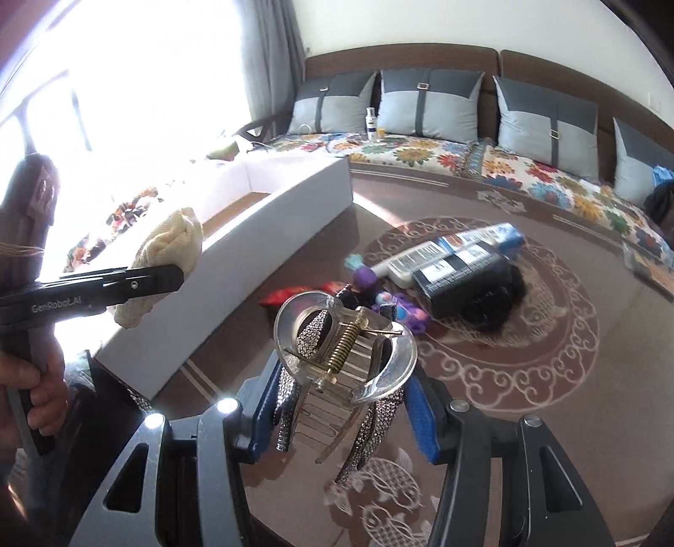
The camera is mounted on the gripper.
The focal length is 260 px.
**Question:** Give the depth of the spot at 431,467 relative to the camera. (Unit: inches) Round it. Digits only.
**Answer:** 7

**Question:** Report the depth value at the table seen at 548,400. (Unit: inches) Round it. Digits only.
**Answer:** 7

**Question:** 20 inches: is the spot at 553,261 farther than that from the camera?
**Answer:** nope

**Question:** Farther one, the spot at 466,172 or the spot at 420,282?
**Answer:** spot at 466,172

**Question:** Work out how far the spot at 295,391 is from the camera's viewpoint. (Unit: inches) Round it. Digits only.
**Answer:** 4

**Question:** closer to camera: the spot at 451,210 or the spot at 328,115?
**Answer:** spot at 451,210

**Question:** What is the direct line distance between the spot at 431,467 and the table seen at 548,400, in inches? Round it. Digits only.
**Answer:** 5

